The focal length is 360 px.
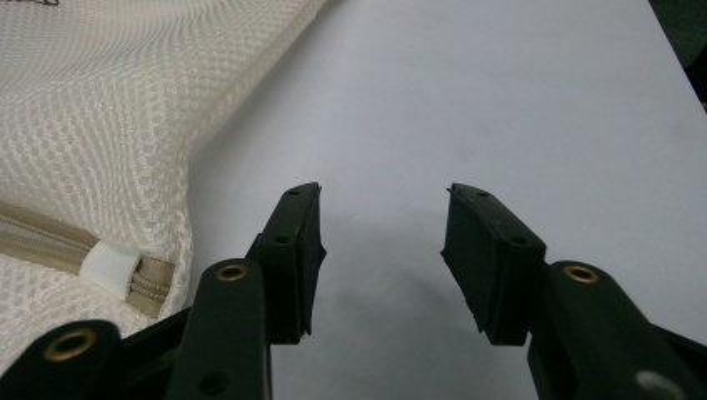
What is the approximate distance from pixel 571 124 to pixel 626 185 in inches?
1.42

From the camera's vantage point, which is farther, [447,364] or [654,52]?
[654,52]

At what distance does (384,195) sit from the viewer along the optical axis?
14.3cm

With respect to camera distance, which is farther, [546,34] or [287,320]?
[546,34]

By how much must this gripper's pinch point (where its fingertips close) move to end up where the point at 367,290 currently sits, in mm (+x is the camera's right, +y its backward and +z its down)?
(-4, -8, 24)

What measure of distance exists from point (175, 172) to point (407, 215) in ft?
0.265

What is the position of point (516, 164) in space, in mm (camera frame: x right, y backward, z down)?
(67, -149, -15)

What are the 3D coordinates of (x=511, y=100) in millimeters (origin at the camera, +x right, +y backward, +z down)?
(75, -171, -47)

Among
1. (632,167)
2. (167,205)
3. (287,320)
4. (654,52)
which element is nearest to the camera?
(287,320)

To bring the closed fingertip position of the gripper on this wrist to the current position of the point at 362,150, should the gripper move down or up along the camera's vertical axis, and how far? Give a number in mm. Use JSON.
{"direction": "up", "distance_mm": 28}

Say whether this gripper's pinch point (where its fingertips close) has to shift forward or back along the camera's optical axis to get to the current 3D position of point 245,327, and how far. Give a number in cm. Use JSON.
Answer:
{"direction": "back", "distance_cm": 5.8}

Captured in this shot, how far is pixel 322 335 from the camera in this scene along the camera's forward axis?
0.370ft

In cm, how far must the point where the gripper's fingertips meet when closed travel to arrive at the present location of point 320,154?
5.6

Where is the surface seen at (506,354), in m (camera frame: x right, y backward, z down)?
(0.046, -0.108, 0.046)

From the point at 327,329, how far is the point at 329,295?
1.1cm

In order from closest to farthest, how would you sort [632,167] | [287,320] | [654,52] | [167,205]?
1. [287,320]
2. [167,205]
3. [632,167]
4. [654,52]

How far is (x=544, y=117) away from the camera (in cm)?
16.4

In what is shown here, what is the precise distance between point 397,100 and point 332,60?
0.047m

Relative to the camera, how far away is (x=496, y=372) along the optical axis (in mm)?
105

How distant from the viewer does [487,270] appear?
0.254 ft

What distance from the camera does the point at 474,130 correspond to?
0.528ft

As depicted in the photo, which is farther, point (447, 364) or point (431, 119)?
point (431, 119)

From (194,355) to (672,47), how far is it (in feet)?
0.858

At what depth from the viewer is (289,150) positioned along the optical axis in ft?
0.519

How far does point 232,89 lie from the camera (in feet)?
0.487

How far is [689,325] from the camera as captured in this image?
0.360ft

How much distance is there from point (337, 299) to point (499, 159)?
0.088 meters
